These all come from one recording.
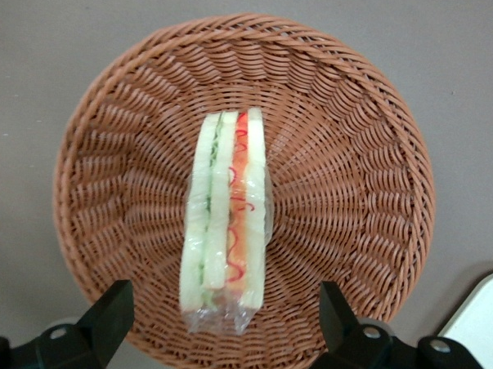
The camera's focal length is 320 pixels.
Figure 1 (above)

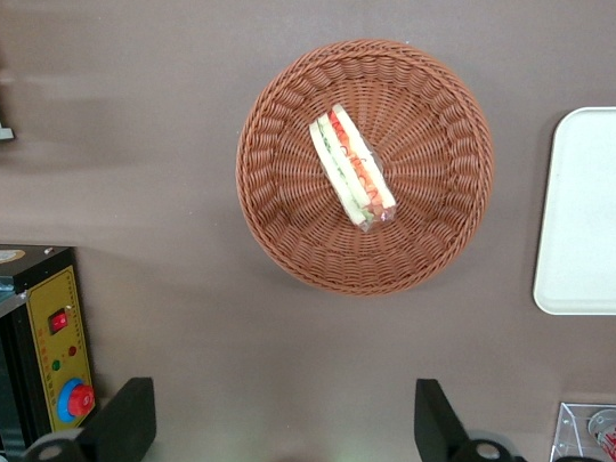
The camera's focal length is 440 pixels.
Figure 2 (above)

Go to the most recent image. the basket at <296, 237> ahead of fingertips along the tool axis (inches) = 16.1
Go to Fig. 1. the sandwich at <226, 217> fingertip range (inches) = 1.7
